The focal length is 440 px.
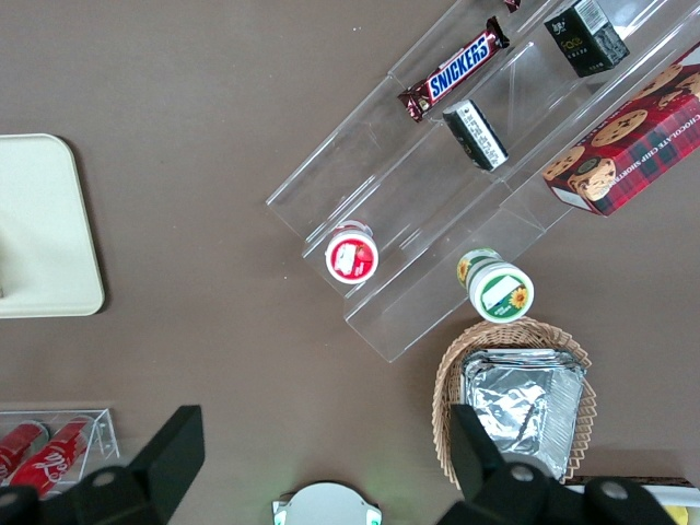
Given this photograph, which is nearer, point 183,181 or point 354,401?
point 183,181

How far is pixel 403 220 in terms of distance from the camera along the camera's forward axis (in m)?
0.600

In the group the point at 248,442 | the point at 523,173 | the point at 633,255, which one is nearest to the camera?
the point at 523,173

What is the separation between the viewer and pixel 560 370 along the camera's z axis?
0.584m

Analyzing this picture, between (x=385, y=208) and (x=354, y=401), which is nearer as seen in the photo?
(x=385, y=208)

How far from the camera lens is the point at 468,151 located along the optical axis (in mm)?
454

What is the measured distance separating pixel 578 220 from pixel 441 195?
7.47 inches

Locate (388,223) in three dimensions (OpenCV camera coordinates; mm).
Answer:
(44, -49, 600)

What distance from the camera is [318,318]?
0.638m

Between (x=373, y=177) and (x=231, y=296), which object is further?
(x=231, y=296)

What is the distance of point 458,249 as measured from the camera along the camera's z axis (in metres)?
0.498

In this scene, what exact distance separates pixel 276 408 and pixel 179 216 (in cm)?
32.7

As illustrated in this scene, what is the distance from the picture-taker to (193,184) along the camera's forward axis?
583 mm

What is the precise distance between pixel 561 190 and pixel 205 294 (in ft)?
1.575

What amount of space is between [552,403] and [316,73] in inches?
21.48

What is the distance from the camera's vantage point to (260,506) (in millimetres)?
737

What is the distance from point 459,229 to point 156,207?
0.410 m

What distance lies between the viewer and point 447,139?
567 mm

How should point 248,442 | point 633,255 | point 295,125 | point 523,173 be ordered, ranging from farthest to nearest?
point 248,442
point 633,255
point 295,125
point 523,173

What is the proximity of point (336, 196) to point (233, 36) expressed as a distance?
9.06 inches

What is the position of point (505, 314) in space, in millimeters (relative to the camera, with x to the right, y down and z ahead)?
(134, 50, 391)

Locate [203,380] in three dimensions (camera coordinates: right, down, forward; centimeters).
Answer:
(-23.4, 18.5, 66.6)

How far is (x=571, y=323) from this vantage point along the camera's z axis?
2.096ft
